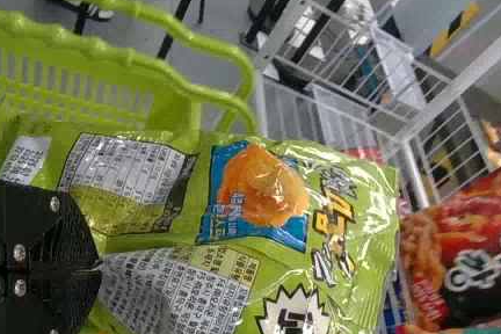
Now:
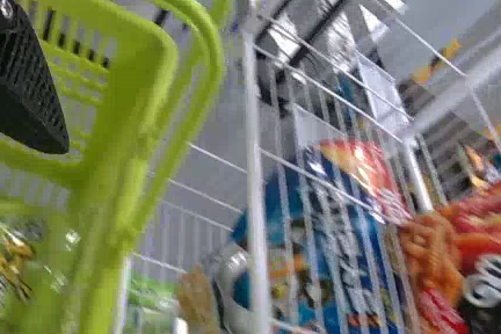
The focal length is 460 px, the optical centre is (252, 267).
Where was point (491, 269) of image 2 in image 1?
[465, 262]
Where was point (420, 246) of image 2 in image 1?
[411, 243]
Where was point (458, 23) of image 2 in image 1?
out of view
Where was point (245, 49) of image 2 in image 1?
[257, 85]
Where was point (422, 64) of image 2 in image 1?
[439, 30]
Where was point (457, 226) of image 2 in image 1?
[440, 226]
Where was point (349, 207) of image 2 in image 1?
hidden
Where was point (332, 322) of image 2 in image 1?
hidden
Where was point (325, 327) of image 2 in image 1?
hidden
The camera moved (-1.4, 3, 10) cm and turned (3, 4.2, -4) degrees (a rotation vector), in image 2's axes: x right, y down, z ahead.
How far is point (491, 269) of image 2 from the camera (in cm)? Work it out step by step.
Same point in image 1: (465, 262)
Lens distortion: small
Without the rotation = (465, 262) rotated by (-3, -4.2, 4) degrees = (425, 299)
Parallax in x = 425 - 491 = -66 px
Pixels from centre = 425 - 252 = 173 px
Depth = (focal length * move right - pixels from centre * move ahead) / parallax = (460 * (-1.4) - 173 * 10) / (-66) = (-644 - 1730) / (-66) = -2374 / (-66) = 36.0 cm
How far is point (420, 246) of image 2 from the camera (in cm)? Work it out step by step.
Same point in image 1: (411, 243)
Lens distortion: small
Without the rotation = (411, 243) rotated by (-3, -4.2, 4) degrees = (374, 277)
Parallax in x = 374 - 420 = -46 px
Pixels from centre = 374 - 252 = 122 px
Depth = (focal length * move right - pixels from centre * move ahead) / parallax = (460 * (-1.4) - 122 * 10) / (-46) = (-644 - 1220) / (-46) = -1864 / (-46) = 40.5 cm
